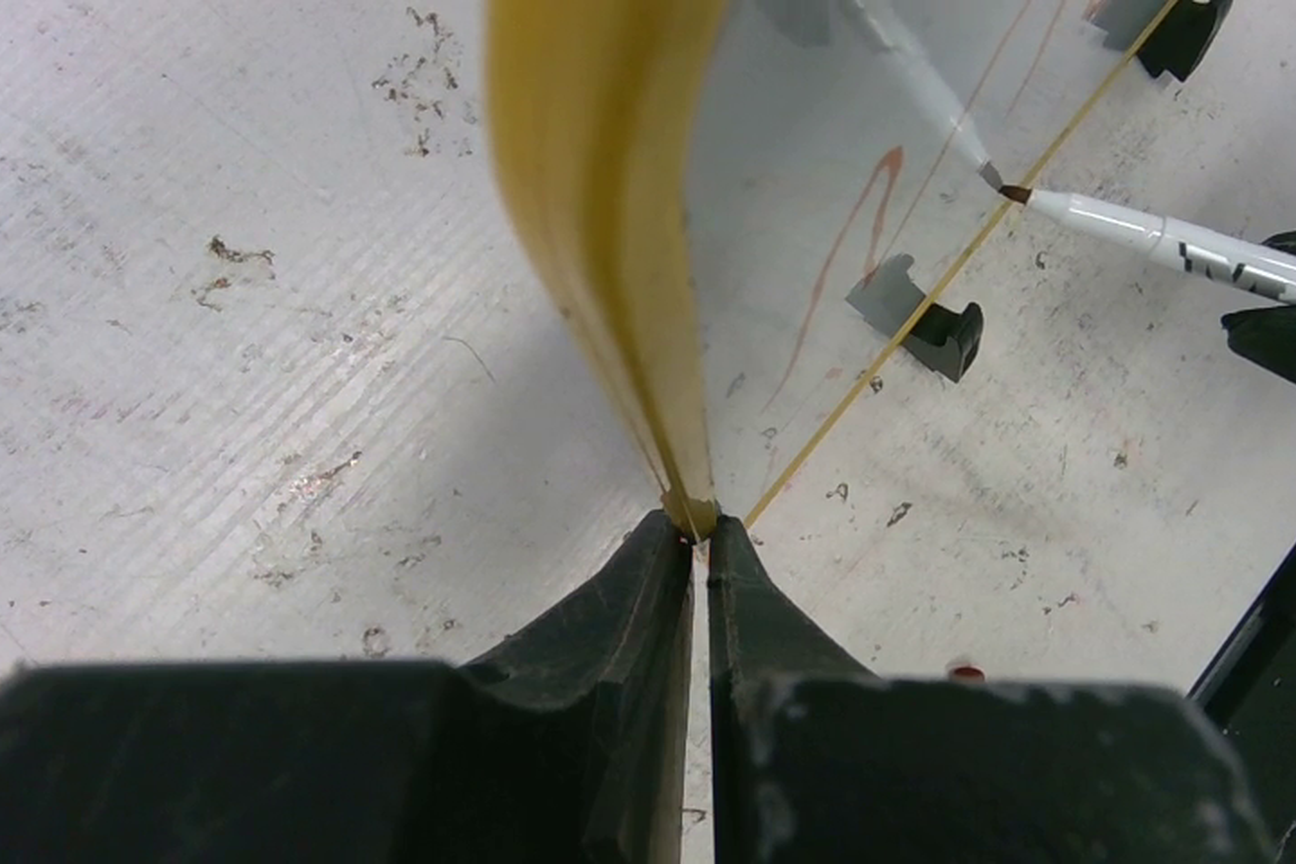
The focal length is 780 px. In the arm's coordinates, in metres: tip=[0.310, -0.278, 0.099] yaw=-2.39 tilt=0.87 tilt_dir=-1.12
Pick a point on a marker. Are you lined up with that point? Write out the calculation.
Marker: at (1187, 247)
Spot straight below the gripper: (615, 480)
Error right in the picture ~ 0.109 m
Error up in the picture ~ 0.058 m
Picture right, in the arm's axes = (cos(yaw), sin(yaw)) = (cos(-2.39), sin(-2.39)) = (-0.731, -0.683)
Picture up, in the arm's axes = (-sin(yaw), cos(yaw)) = (0.683, -0.731)
Move = error right * picture right + error up * picture up = 0.109 * (-0.731, -0.683) + 0.058 * (0.683, -0.731) = (-0.040, -0.117) m
Goal = tip + move = (0.310, -0.278) + (-0.040, -0.117) = (0.270, -0.395) m
Distance to move = sqrt((-0.040)**2 + (-0.117)**2) = 0.124 m
Lined up (within 0.02 m)? 0.124 >= 0.02, so no
